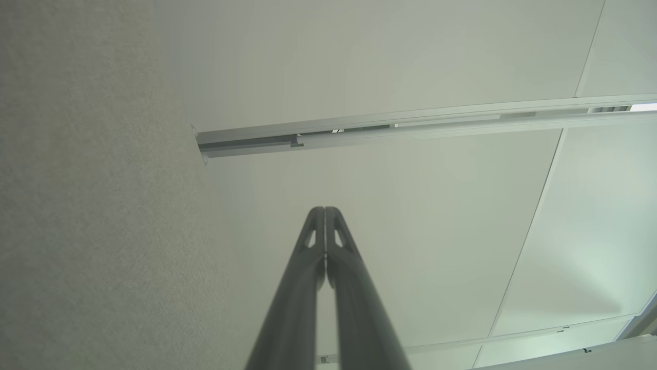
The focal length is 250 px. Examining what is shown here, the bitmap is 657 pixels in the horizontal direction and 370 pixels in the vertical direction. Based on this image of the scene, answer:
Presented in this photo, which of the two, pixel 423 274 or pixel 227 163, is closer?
pixel 227 163

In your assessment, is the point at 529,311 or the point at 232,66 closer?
the point at 232,66

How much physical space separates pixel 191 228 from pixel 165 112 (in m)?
0.133

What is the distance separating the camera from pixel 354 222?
2.600 ft

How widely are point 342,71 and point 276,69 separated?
0.494 feet

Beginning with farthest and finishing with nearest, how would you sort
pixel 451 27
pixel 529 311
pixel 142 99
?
pixel 529 311, pixel 451 27, pixel 142 99

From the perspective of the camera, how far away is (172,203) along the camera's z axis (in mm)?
262

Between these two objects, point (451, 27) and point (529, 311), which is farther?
point (529, 311)

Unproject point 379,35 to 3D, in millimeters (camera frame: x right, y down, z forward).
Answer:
(110, -352, 545)

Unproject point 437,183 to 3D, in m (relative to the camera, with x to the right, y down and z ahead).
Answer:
(0.321, -0.037, 0.745)

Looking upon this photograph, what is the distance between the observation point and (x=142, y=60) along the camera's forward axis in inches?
9.45

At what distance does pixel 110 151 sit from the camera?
185mm

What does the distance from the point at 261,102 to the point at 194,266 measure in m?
0.433

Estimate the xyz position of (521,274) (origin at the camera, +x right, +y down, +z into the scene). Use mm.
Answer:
(731, 297, 937)

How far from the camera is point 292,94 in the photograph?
595mm

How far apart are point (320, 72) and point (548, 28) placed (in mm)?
540

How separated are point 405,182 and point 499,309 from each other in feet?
2.497

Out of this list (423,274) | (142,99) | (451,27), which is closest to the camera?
(142,99)

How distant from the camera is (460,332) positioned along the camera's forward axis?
1091mm

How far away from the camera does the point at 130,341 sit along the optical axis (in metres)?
0.182

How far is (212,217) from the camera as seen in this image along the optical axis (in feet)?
1.194

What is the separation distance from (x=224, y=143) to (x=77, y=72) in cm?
50.8

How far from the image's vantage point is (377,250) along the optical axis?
33.45 inches
